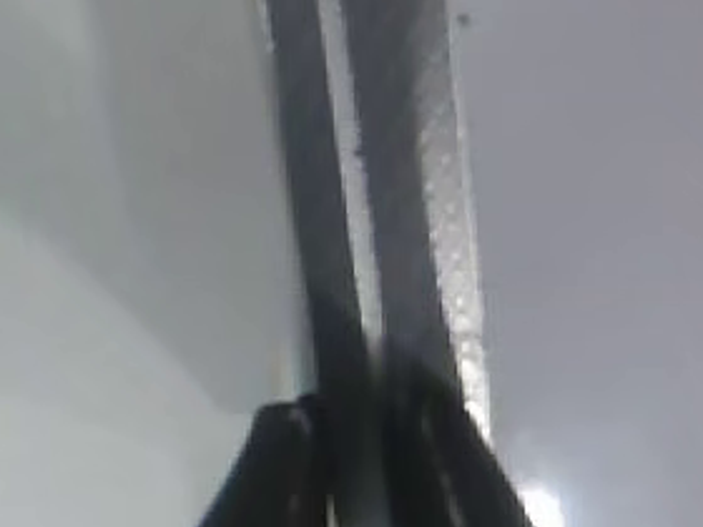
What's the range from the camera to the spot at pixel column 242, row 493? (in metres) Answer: 0.099m
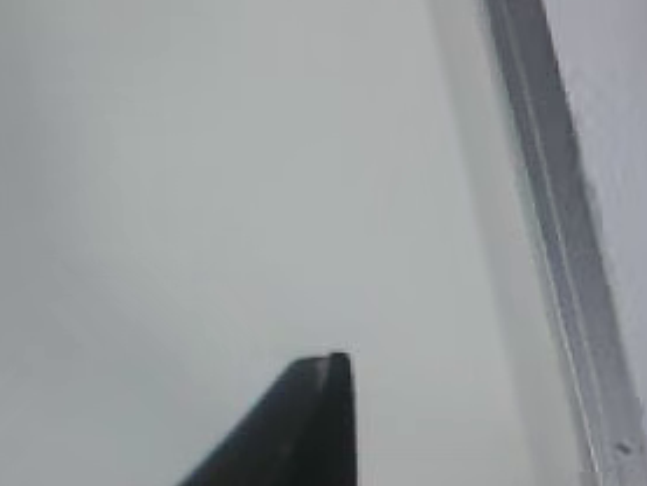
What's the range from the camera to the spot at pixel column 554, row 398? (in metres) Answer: 0.369m
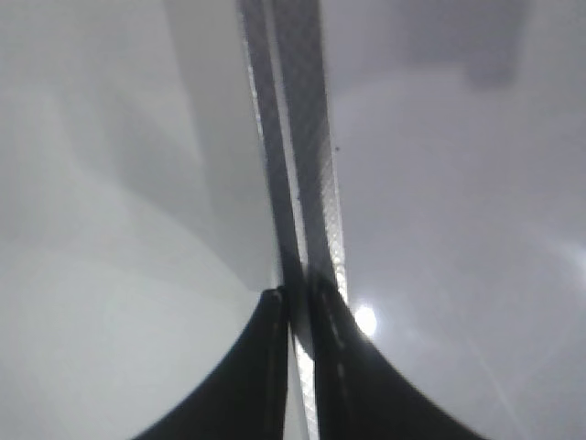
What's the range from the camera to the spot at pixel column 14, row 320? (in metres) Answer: 0.164m
